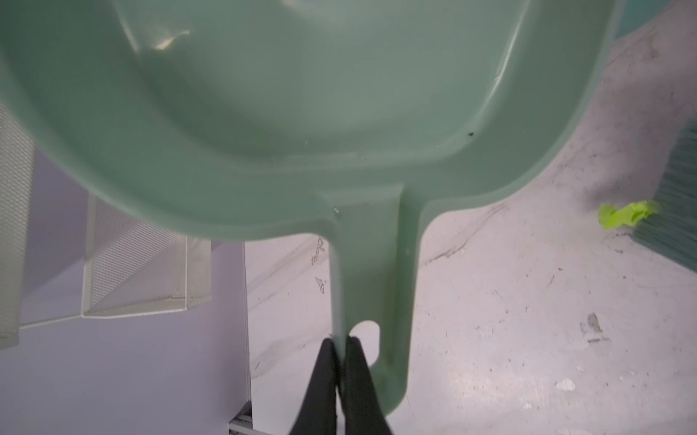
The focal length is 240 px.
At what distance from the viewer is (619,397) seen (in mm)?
248

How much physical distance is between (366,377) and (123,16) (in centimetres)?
11.7

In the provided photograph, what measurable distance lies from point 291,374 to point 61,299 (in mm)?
328

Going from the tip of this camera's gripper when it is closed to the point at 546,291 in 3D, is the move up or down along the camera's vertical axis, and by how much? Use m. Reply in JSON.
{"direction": "down", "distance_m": 0.031}

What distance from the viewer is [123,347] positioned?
35.3cm

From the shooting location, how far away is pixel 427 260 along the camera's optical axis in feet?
1.122

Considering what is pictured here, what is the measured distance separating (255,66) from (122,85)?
38mm

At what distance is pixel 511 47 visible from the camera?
0.095 metres

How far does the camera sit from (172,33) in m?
0.072

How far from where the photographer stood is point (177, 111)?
0.262ft

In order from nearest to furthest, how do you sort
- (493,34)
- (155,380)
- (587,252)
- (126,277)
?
(493,34)
(587,252)
(126,277)
(155,380)

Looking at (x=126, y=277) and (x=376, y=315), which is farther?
(x=126, y=277)

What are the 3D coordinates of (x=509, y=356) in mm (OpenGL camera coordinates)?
(200, -157, -291)

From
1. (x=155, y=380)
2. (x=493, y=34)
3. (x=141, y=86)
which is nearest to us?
(x=141, y=86)

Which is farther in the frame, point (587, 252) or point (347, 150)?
point (587, 252)

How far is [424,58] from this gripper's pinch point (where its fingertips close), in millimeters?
113

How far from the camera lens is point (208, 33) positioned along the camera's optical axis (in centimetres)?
7.5

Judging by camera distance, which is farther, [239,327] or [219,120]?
[239,327]

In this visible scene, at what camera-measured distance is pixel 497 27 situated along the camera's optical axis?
0.305ft

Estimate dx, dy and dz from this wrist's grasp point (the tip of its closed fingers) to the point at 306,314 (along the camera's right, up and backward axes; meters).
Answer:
(-0.060, -0.110, -0.329)

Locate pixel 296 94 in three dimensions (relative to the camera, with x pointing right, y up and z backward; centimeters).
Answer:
(-1.7, 4.1, -9.0)

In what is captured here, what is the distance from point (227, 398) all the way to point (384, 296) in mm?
563

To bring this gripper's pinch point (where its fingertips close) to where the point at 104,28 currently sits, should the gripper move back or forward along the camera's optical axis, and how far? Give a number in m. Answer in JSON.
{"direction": "back", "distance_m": 0.030}

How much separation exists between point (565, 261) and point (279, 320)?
0.426 meters

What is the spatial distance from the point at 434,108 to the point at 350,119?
3.6 cm

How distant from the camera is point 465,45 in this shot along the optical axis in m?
0.095

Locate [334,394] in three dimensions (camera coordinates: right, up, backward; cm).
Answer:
(-0.2, -4.7, -6.9)
